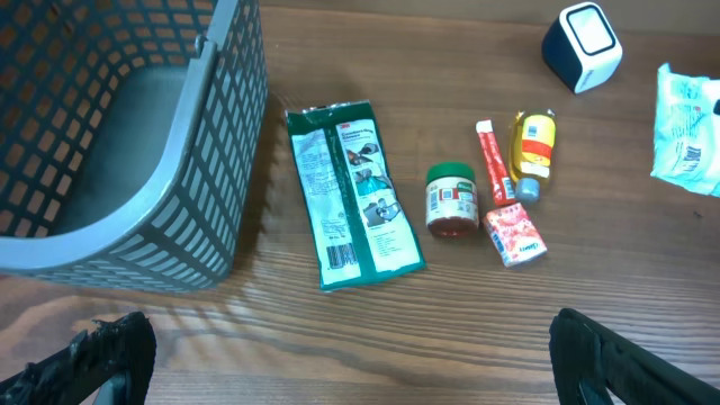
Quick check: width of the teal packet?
12 centimetres
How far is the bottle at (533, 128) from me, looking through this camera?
54 centimetres
